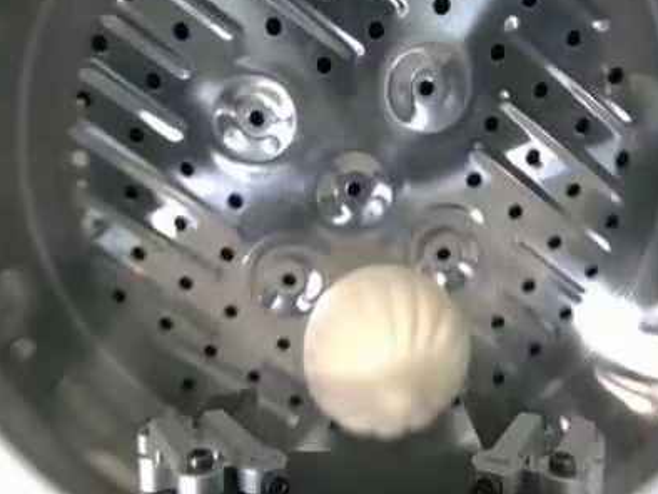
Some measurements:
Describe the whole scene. The camera looks down into a shiny round metal steamer or pan whose base is covered in small holes, ridges and round dimples. A pale, rounded item that looks like a steamed bun is near the middle. Parts of a metal gripper show along the bottom edge.
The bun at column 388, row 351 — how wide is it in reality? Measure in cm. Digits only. 7.0
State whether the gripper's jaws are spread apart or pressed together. Spread apart
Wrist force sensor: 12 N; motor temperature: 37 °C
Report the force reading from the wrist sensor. The wrist force sensor reads 12 N.
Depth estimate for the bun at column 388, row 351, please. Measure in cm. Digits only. 22.8
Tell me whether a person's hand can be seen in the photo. No, there is no hand in view.
